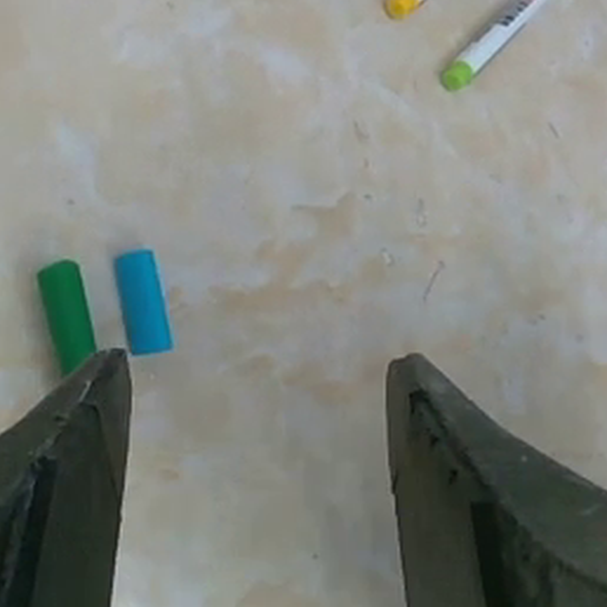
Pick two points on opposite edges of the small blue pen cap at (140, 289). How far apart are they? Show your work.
Physical size ≈ 3.0 cm
Endpoints: (134, 253), (152, 353)
Size in the image = sqrt((152 - 134)^2 + (353 - 253)^2) = 102 px
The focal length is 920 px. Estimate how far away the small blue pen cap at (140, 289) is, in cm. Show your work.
Depth = focal length * physical size / size in the image = 920 * 3.0 / 102 = 27.1 cm
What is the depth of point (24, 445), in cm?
10.3
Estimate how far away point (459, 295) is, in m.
0.35
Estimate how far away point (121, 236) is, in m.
0.28
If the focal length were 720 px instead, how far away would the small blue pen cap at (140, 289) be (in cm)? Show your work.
Depth = focal length * physical size / size in the image = 720 * 3.0 / 102 = 21.2 cm
